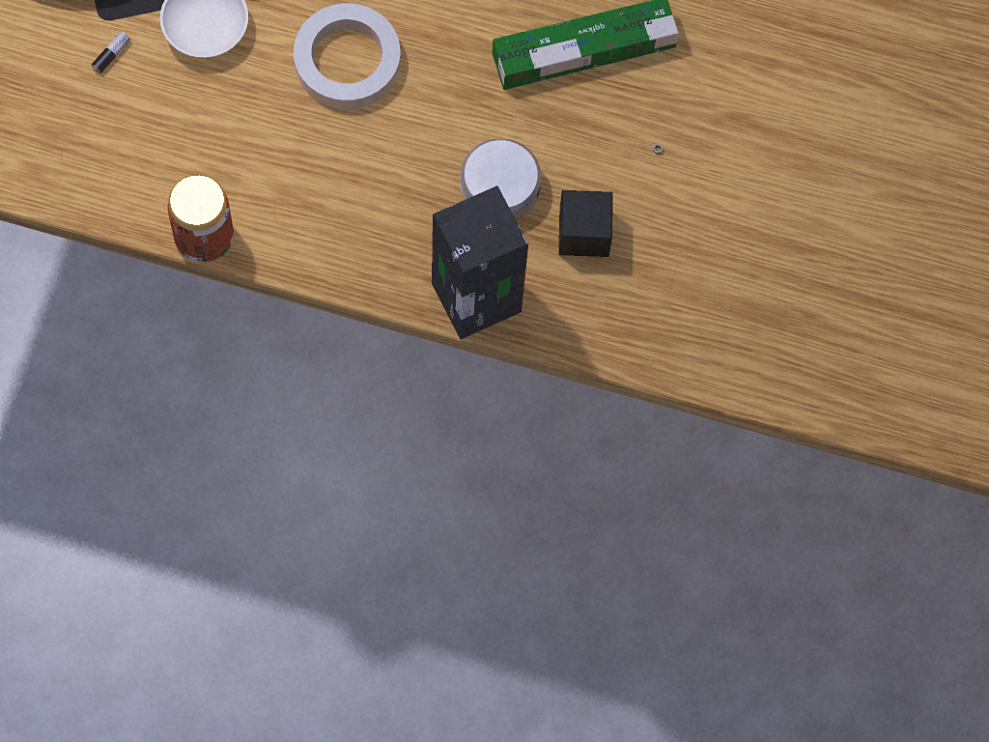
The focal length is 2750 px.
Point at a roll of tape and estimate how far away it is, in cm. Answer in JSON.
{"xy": [341, 21], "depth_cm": 295.4}
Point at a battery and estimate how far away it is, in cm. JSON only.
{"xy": [110, 52], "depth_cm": 294.1}
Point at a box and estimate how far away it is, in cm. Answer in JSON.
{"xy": [584, 42], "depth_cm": 293.5}
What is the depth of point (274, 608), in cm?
338.7
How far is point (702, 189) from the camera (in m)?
2.923
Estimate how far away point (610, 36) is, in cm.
293.8
